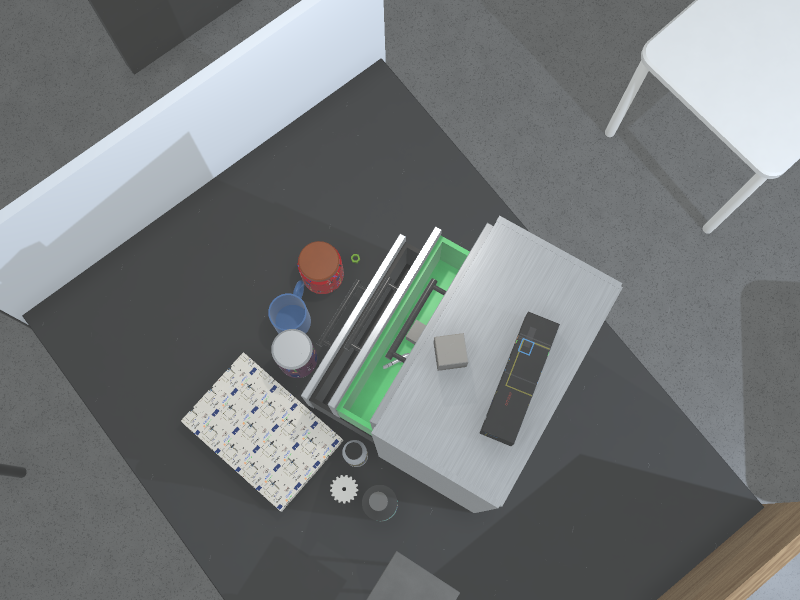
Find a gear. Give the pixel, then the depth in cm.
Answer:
(341, 485), 176.4 cm

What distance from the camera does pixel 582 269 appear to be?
1399 mm

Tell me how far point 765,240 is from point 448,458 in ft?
5.390

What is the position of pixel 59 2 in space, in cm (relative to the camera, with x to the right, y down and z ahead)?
(-99.0, -86.5, 280.6)

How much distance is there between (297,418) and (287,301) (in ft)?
0.726

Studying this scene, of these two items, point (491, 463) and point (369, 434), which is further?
point (369, 434)

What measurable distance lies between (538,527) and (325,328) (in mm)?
542

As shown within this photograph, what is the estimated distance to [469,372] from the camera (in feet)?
4.478

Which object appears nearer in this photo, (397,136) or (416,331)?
(416,331)

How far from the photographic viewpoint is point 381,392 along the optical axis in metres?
1.656

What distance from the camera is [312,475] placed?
5.850ft

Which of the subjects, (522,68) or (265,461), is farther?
(522,68)

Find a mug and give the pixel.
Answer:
(290, 311)

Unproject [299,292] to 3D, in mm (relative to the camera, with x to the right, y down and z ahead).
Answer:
(-191, -14, 1836)

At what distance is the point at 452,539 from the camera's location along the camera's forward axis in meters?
1.757

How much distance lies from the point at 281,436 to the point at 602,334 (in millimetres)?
636

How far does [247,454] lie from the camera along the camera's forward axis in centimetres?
176.8

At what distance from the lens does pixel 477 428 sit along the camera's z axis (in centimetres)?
134.7

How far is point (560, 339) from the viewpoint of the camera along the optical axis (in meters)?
1.375
